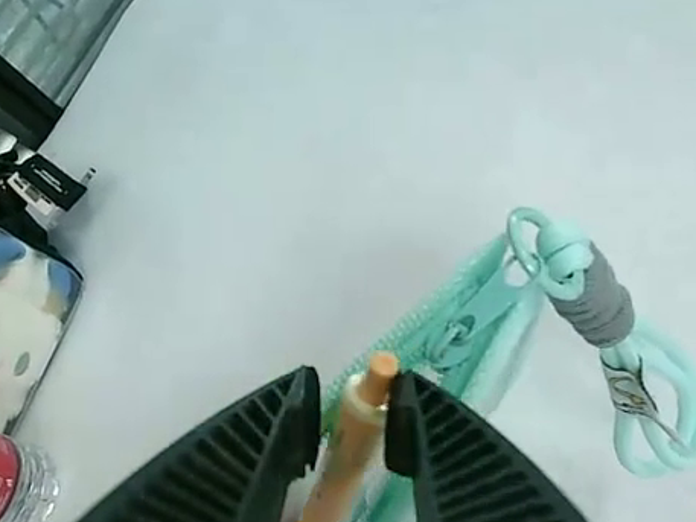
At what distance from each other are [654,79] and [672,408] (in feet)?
0.58

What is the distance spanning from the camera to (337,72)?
18.42 inches

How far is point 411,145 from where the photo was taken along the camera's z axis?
41.5 cm

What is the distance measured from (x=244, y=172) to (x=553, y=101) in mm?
202

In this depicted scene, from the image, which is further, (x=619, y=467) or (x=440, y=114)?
(x=440, y=114)

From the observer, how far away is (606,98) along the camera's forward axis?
0.37 m

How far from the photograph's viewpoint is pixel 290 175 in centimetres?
44.4

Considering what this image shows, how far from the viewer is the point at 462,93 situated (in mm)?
416

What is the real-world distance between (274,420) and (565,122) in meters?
0.31

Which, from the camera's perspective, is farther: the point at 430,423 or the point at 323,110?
the point at 323,110

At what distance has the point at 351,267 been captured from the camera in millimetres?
394

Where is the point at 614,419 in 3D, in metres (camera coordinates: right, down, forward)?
(0.117, 0.070, 0.300)

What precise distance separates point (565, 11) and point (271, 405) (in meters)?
0.36

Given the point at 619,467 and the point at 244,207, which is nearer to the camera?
the point at 619,467

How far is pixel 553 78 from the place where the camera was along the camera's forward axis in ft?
1.29

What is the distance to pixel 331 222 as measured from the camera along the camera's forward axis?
41.4cm

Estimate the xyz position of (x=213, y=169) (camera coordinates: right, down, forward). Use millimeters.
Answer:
(-92, -63, 475)
